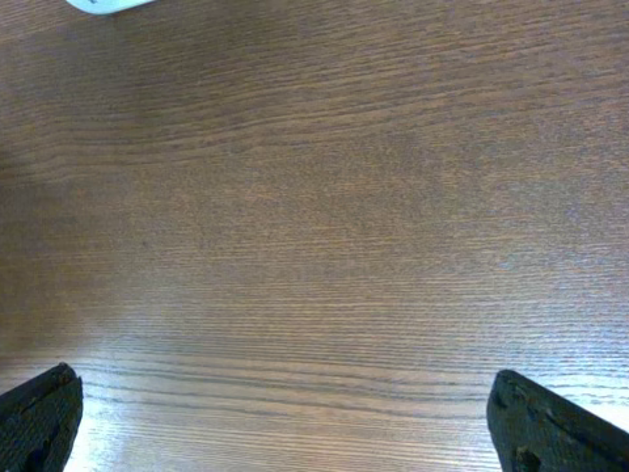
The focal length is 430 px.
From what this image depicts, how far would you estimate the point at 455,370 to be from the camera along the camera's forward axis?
251mm

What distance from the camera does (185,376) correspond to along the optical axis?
0.286 m

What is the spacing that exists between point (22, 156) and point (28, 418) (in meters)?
0.300

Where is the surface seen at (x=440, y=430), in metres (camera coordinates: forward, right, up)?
(0.255, 0.074, -0.114)

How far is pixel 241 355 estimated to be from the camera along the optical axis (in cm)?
27.7

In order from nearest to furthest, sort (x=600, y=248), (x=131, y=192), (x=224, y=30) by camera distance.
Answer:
(x=600, y=248)
(x=224, y=30)
(x=131, y=192)

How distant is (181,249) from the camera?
0.281 meters

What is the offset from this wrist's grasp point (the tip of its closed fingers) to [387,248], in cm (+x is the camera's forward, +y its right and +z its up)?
(15.9, 4.9, 2.7)

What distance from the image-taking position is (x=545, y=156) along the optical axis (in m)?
0.235

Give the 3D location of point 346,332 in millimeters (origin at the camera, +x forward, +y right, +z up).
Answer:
(262, 19, -59)

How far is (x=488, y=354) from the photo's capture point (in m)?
0.247

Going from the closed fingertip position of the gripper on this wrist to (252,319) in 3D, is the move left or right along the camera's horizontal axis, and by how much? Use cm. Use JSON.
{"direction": "left", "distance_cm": 3.3}

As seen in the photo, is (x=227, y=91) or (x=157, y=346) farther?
(x=157, y=346)

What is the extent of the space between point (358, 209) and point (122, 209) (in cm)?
16.3

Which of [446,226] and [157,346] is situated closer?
[446,226]

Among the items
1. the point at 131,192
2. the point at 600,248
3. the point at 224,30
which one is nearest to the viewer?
the point at 600,248

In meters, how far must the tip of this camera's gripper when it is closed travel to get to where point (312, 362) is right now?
0.179

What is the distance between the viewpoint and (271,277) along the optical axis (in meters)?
0.269

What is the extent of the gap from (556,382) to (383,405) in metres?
0.095

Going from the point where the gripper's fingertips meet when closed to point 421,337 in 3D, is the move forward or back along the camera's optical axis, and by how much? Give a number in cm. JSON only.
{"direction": "forward", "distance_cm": 15.9}

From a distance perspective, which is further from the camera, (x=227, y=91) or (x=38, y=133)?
(x=38, y=133)

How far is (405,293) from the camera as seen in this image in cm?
25.4

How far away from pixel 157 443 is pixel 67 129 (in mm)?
235

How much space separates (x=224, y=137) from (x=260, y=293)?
4.04 inches

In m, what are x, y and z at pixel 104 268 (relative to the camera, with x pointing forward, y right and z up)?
(0.294, -0.151, -0.023)

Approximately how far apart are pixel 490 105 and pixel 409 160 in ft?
0.168

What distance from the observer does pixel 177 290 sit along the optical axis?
283 mm
